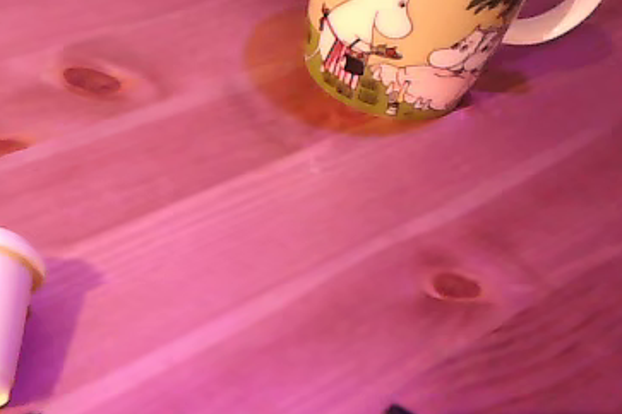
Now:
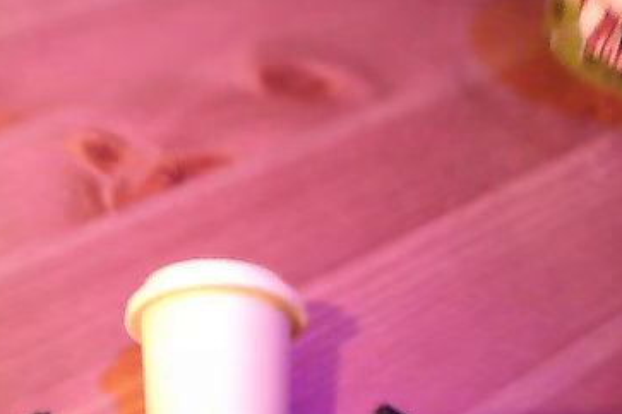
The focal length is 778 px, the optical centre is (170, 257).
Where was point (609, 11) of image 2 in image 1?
[336, 39]
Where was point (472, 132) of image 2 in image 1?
[226, 131]
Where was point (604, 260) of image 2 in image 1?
[300, 235]
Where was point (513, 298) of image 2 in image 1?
[224, 261]
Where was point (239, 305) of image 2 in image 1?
out of view
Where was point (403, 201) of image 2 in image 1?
[159, 183]
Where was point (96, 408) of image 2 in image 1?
out of view
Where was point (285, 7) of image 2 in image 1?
[97, 15]
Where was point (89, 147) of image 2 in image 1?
out of view
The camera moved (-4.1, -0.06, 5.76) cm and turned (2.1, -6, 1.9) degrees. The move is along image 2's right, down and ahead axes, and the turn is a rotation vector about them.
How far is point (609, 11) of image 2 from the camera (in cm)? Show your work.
In image 1: (336, 39)
Lens distortion: small
With the camera's turn undone = (336, 39) rotated by (-2.1, 6, -1.9) degrees = (414, 57)
Disparity in x = 414 − 609 = -195 px
Pixels from centre = 414 − 170 = 244 px
Depth = (focal length × move right − pixels from centre × move ahead) / disparity = (778 × (-4.1) − 244 × 5.76) / (-195) = (-3189.8 − 1405.44) / (-195) = -4595.24 / (-195) = 23.6 cm
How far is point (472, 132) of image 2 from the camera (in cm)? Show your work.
In image 1: (226, 131)
Lens distortion: small
With the camera's turn undone = (226, 131) rotated by (-2.1, 6, -1.9) degrees = (304, 156)
Disparity in x = 304 − 472 = -168 px
Pixels from centre = 304 − 170 = 134 px
Depth = (focal length × move right − pixels from centre × move ahead) / disparity = (778 × (-4.1) − 134 × 5.76) / (-168) = (-3189.8 − 771.84) / (-168) = -3961.64 / (-168) = 23.6 cm
